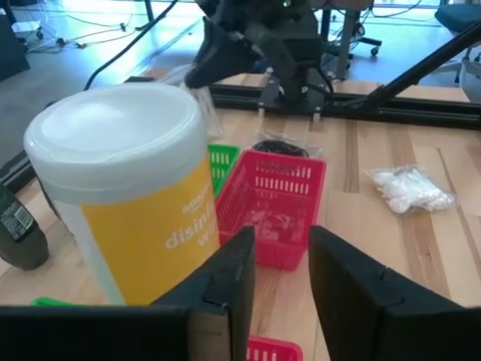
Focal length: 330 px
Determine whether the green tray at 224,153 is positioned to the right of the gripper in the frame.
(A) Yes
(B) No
B
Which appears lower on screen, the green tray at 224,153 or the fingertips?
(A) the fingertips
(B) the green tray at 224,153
A
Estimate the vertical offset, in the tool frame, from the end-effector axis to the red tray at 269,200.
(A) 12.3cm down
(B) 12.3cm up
A
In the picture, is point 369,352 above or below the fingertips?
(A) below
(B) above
A
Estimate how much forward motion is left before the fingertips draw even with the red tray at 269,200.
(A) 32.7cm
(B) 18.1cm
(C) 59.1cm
A
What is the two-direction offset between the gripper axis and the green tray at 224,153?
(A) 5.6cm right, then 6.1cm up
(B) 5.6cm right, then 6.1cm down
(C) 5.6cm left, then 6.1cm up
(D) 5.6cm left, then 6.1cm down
D
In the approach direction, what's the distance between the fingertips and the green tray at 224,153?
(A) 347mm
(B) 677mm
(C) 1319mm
A
